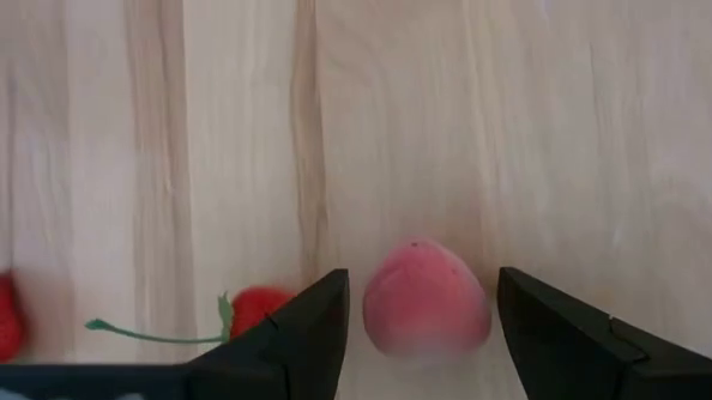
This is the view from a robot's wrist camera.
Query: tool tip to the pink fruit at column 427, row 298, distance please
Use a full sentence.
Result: The Euclidean distance from the gripper fingertips to the pink fruit at column 427, row 298 is 1.4 centimetres.
